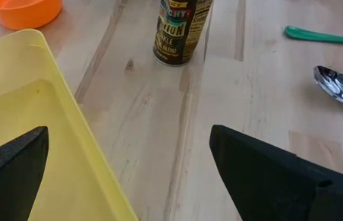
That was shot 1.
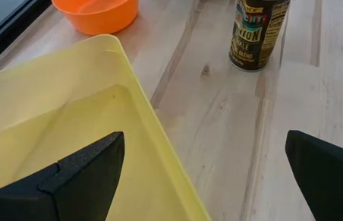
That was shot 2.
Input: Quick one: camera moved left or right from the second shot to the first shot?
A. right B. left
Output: A.
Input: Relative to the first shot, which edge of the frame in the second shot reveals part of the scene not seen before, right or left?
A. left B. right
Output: A.
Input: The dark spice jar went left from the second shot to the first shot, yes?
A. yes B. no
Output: A.
